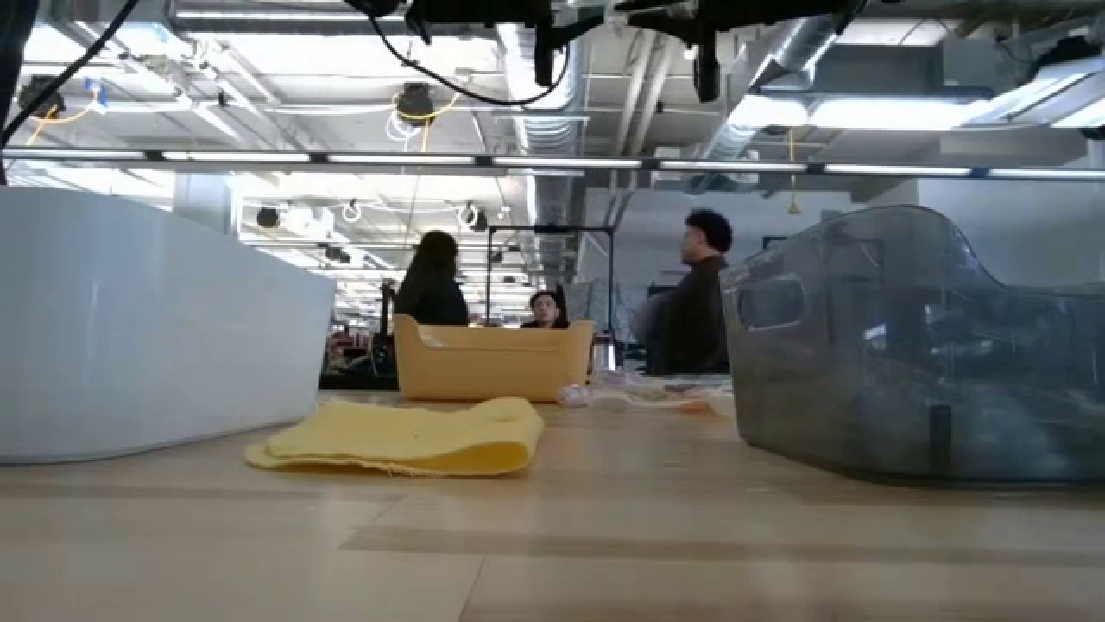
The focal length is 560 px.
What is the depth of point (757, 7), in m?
0.513
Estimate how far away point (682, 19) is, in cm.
52.4
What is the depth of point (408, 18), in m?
0.559
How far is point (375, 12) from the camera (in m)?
0.560
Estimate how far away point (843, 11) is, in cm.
50.4
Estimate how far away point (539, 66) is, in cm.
59.9
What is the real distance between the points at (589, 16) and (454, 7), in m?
0.135
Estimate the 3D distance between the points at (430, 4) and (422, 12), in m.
0.012
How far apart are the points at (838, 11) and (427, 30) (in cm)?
39.1
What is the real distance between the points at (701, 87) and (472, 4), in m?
0.241
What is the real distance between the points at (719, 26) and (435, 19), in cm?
27.9
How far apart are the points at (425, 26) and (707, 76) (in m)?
0.282
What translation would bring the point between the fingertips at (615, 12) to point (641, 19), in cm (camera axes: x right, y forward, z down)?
2.4, -1.1, 1.2
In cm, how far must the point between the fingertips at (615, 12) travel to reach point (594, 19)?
3.3
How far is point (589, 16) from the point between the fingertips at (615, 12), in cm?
3.3
